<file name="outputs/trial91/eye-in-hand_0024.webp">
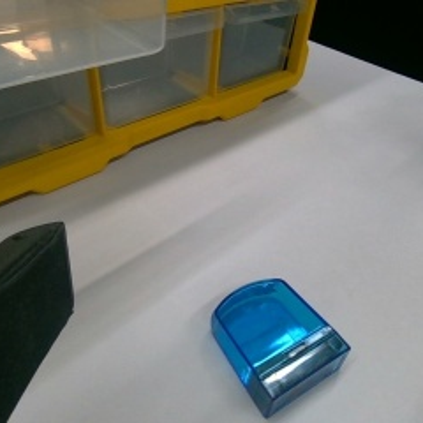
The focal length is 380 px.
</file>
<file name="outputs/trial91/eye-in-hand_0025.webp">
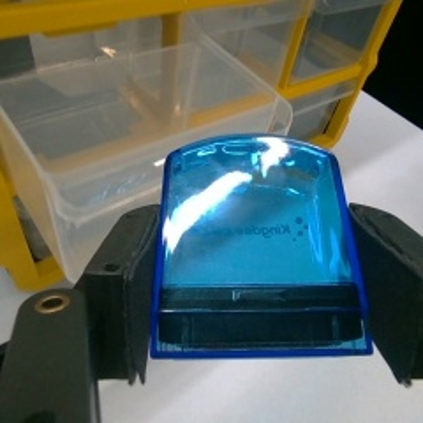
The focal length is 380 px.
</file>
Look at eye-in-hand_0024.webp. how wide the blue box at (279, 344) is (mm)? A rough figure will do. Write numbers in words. Fifty-one millimetres
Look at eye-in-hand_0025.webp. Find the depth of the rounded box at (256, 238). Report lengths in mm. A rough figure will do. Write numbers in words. Ninety-one millimetres
